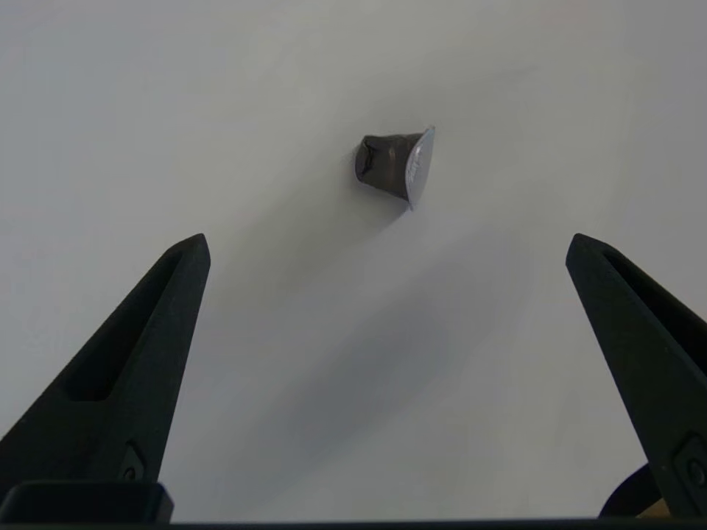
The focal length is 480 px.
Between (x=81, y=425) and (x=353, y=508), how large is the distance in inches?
8.76

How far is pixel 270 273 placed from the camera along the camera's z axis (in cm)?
22.2

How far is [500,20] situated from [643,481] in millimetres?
258

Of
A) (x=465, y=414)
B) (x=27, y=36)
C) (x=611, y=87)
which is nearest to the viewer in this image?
(x=27, y=36)

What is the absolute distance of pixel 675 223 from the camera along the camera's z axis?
0.232m

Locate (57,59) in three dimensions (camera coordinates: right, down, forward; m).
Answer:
(-0.120, -0.084, 0.194)

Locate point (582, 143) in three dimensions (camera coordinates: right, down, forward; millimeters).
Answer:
(107, -56, 220)

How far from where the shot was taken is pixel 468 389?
0.245 m

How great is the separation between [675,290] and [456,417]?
0.131 metres

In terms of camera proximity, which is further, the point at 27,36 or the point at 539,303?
the point at 539,303

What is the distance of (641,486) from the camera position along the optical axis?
266 millimetres

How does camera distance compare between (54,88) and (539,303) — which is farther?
(539,303)

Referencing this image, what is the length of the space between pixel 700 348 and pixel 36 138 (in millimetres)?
237

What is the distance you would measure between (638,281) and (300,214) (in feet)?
0.485

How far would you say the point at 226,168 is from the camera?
209 mm

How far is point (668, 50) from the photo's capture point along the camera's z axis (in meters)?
0.213

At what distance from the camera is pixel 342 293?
227 millimetres

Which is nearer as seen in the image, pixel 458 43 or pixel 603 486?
pixel 458 43

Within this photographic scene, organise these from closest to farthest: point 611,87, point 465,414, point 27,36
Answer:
1. point 27,36
2. point 611,87
3. point 465,414

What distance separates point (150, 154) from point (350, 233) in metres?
0.093

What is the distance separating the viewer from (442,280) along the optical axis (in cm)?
22.9

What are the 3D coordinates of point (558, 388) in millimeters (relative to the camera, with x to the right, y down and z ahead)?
(109, 65, 249)

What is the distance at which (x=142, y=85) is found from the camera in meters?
0.199
